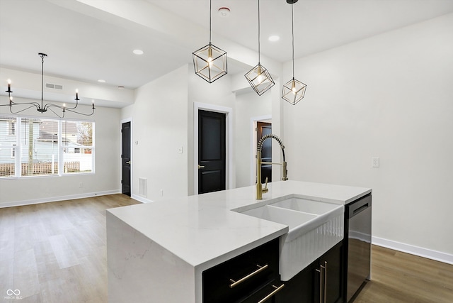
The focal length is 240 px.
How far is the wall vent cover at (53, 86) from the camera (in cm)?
493.0
